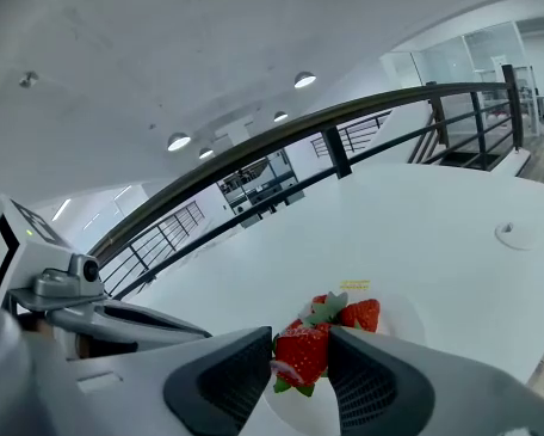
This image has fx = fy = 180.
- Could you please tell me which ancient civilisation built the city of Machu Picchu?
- The Inca
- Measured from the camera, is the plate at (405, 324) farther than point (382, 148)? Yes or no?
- No
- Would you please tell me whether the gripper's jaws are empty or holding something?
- The jaws are holding something red between them.
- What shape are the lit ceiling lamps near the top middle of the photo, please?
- They are round.
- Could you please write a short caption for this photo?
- A robotic gripper holds a strawberry above a white table in a bright indoor space with dark railings.
